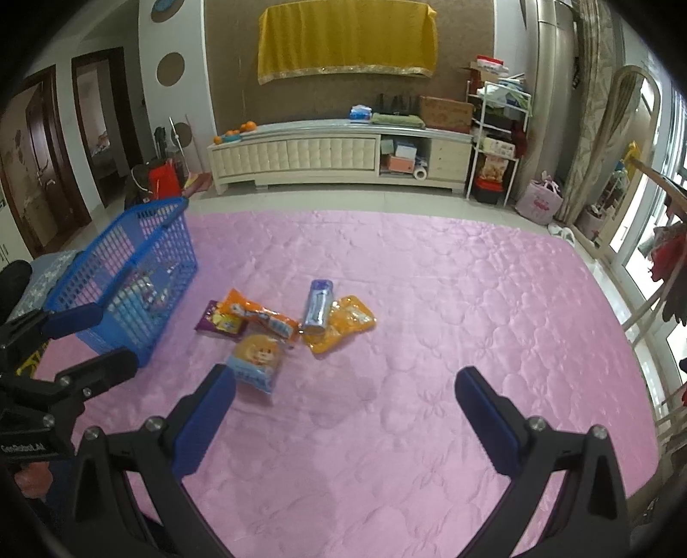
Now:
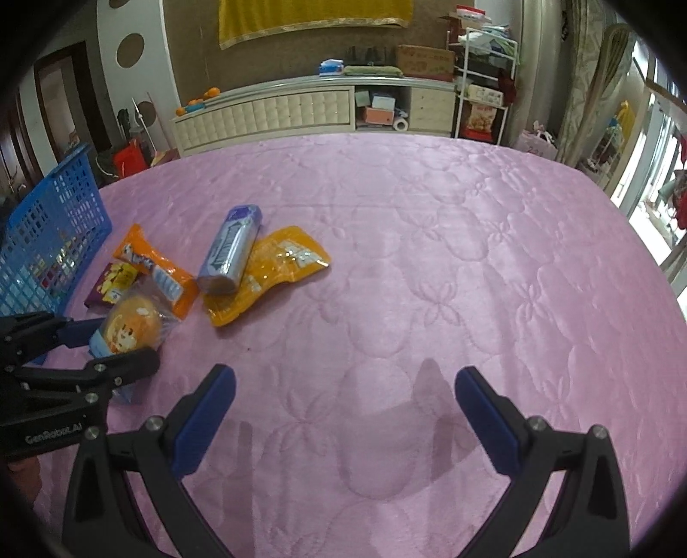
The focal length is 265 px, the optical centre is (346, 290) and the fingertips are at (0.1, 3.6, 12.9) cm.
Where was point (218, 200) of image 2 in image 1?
[296, 265]
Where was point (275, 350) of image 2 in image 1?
[347, 366]
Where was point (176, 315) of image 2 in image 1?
[288, 344]
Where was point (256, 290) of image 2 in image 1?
[336, 335]
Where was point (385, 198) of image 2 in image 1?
[408, 280]
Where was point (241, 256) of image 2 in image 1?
[326, 314]
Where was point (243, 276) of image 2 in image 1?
[327, 325]
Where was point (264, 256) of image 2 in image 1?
[338, 314]
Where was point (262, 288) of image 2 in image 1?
[340, 334]
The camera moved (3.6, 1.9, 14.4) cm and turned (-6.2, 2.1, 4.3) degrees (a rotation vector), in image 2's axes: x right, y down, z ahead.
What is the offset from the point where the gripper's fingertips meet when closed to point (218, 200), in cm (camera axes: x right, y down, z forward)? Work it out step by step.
In image 1: (296, 265)
Lens distortion: too large to triangulate
Estimated depth ≈ 23.5 cm
Right of the camera ≈ -13.0 cm
Down from the camera ≈ -9.2 cm
Offset = (right, down, depth) − fingertips = (-13.0, -9.2, 23.5) − (0.1, 3.6, 12.9) = (-13.1, -12.8, 10.6) cm
Between the fingers? no
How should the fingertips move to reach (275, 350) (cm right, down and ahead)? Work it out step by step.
In image 1: (347, 366)
Lens distortion: too large to triangulate
Estimated depth ≈ 13.6 cm
Right of the camera ≈ -3.8 cm
Down from the camera ≈ 3.2 cm
Offset = (right, down, depth) − fingertips = (-3.8, 3.2, 13.6) − (0.1, 3.6, 12.9) = (-3.9, -0.4, 0.7) cm
Between the fingers? maybe
